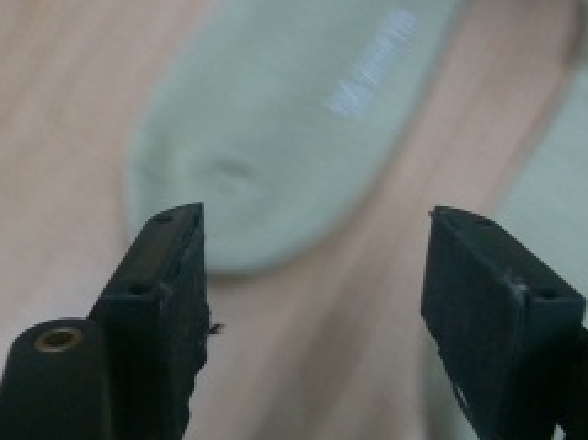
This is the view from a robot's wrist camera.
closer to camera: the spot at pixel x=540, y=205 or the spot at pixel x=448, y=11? the spot at pixel x=540, y=205
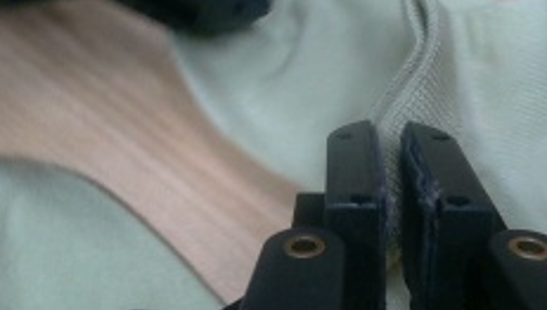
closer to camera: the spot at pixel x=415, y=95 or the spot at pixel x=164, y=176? the spot at pixel x=415, y=95
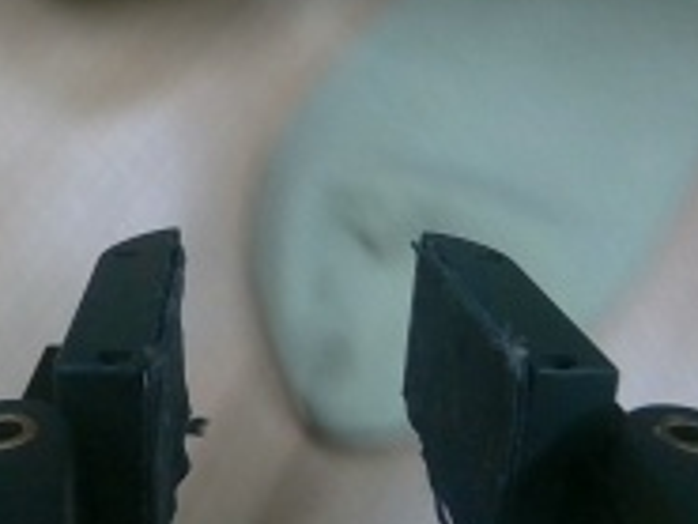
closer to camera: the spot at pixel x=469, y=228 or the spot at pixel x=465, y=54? the spot at pixel x=469, y=228
